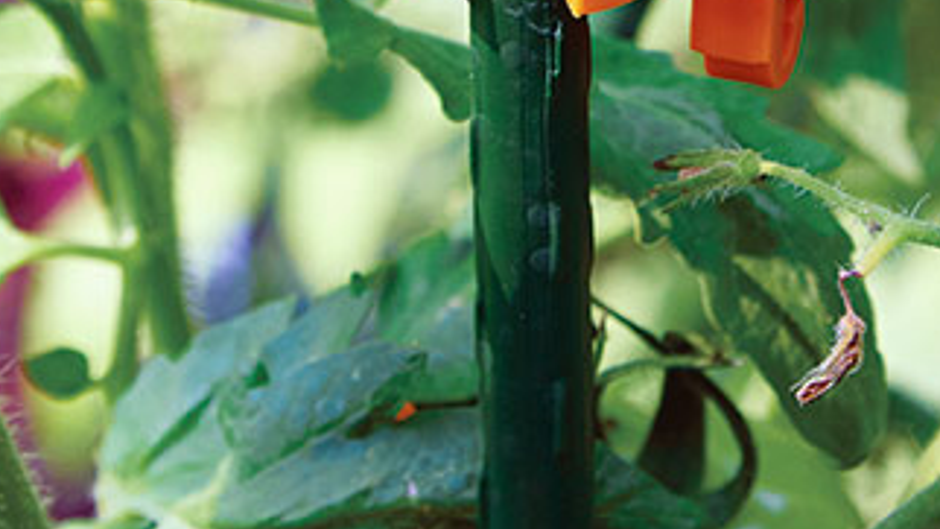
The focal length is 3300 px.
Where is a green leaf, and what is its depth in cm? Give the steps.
Position in the image: (322, 477)
Edge pixels: (112, 524), (614, 454)
Size in the image = sqrt((614 - 112)**2 + (524 - 454)**2) = 507 px
Real size ~ 6.4 cm
Distance from the camera = focal length * real size / size in the image = 3300 * 6.4 / 507 = 41.7 cm
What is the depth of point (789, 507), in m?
0.46
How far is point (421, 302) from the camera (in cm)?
46.2
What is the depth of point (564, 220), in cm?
37.7
